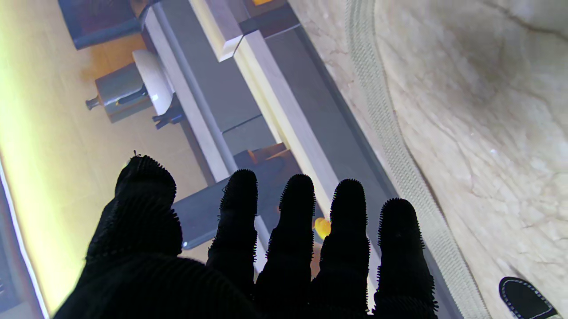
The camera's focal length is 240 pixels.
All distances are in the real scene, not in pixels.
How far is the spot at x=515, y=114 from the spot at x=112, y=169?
21.3 inches
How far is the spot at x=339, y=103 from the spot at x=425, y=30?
10.6 inches
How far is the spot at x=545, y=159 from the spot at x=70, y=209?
24.3 inches
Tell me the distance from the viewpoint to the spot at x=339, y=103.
18.4 inches
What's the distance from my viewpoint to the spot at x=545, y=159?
6.2 inches
